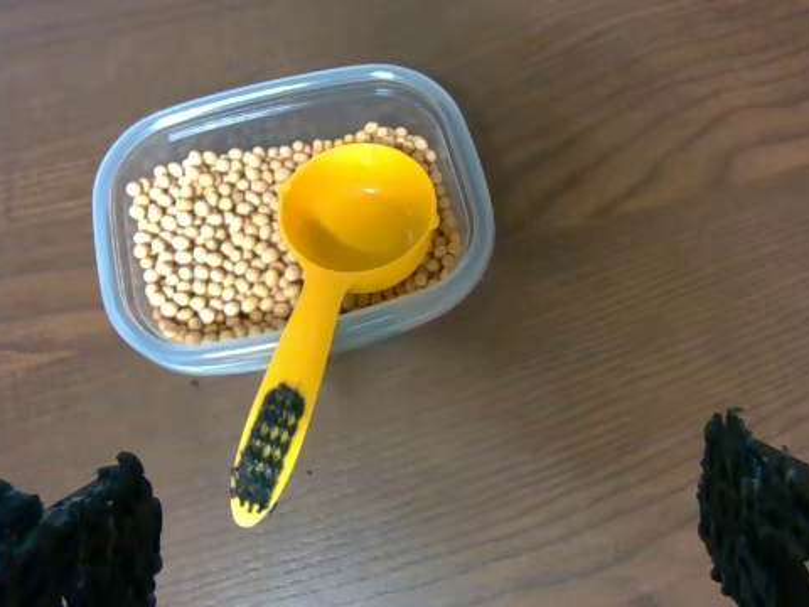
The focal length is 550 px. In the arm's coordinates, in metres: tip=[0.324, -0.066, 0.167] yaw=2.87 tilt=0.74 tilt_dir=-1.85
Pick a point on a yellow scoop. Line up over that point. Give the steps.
Yellow scoop: at (356, 213)
Where the gripper would land: (408, 487)
Gap right in the image ≈ -0.024 m
Gap up in the image ≈ 0.116 m
Image right, in the arm's axes = (cos(yaw), sin(yaw)) = (cos(2.87), sin(2.87)) = (-0.963, 0.268)
Image up, in the arm's axes = (-sin(yaw), cos(yaw)) = (-0.268, -0.963)
Move = gap right × image right + gap up × image up = -0.024 × (-0.963, 0.268) + 0.116 × (-0.268, -0.963) = (-0.008, -0.118) m
Goal = tip + move = (0.324, -0.066) + (-0.008, -0.118) = (0.316, -0.184) m
Length of the move = √((-0.008)² + (-0.118)²) = 0.118 m
Lined up before the move (within 0.02 m)? 0.118 ≥ 0.02, so no
